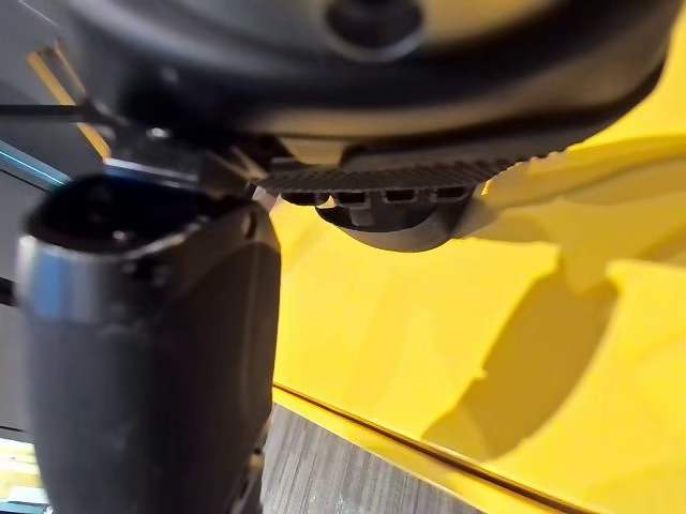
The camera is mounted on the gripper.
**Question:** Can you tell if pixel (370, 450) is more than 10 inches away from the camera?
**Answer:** nope

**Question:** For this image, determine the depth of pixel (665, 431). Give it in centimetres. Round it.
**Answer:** 11 centimetres

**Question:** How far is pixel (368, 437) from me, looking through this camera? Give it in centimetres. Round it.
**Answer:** 21 centimetres

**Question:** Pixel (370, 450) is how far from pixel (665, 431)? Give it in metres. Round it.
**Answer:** 0.15 metres

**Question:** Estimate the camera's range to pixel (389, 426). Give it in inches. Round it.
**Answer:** 8 inches

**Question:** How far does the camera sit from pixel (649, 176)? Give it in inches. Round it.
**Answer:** 6 inches

